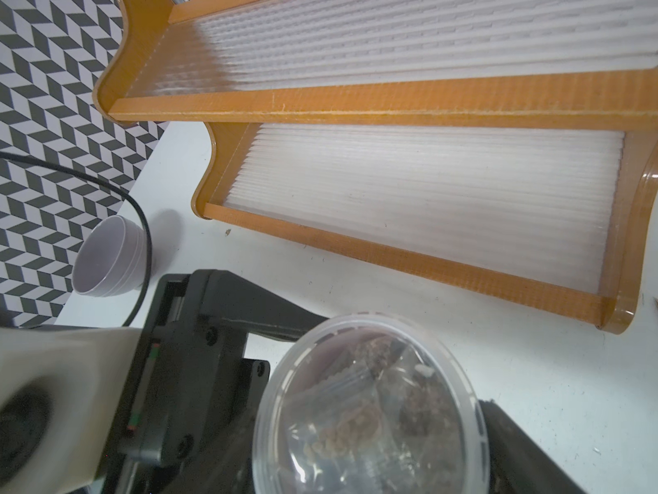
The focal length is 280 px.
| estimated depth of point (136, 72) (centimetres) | 31 |
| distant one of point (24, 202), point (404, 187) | point (24, 202) |
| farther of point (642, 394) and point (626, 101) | point (642, 394) |
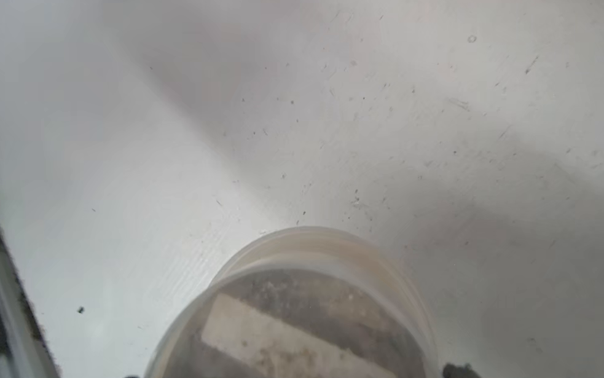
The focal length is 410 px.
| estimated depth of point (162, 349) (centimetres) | 9 |
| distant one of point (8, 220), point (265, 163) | point (8, 220) |
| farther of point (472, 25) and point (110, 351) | point (110, 351) |
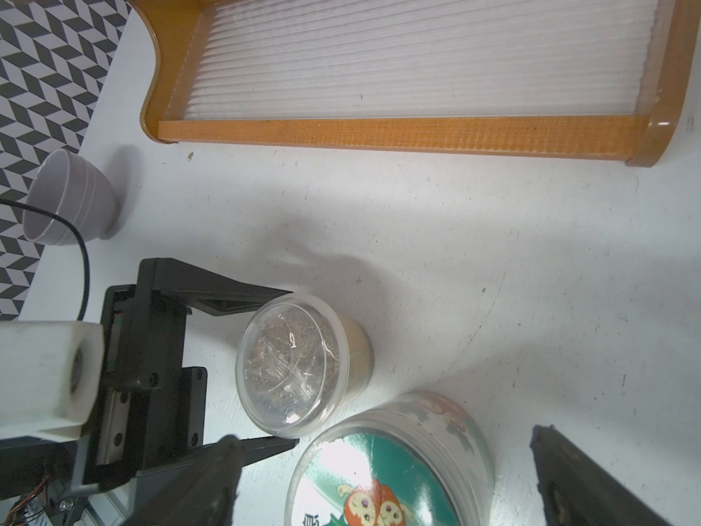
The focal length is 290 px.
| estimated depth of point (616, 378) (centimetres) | 15 |
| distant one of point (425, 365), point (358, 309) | point (358, 309) |
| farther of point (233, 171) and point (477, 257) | point (233, 171) |
